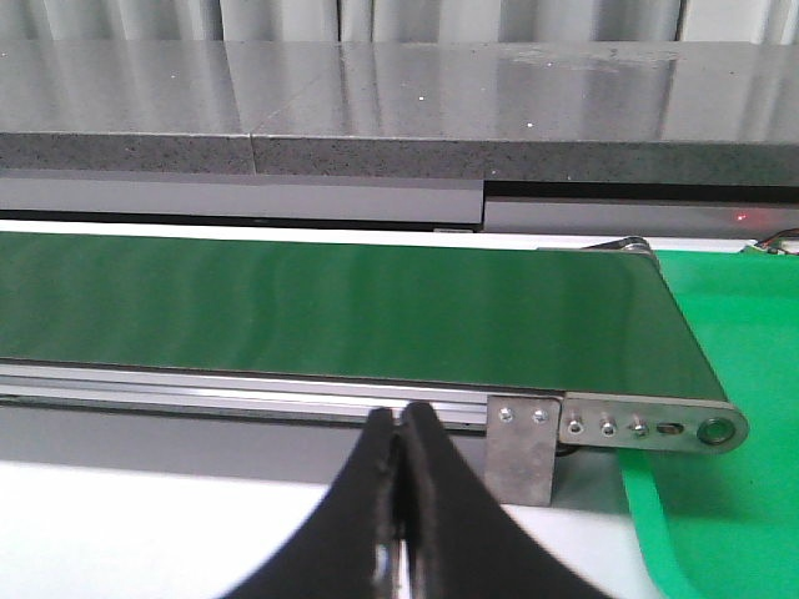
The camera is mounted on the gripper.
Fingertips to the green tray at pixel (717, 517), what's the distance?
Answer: 258 millimetres
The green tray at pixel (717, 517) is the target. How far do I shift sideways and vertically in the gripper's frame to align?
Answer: 154 millimetres to the right / 143 millimetres down
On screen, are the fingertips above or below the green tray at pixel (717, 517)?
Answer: above
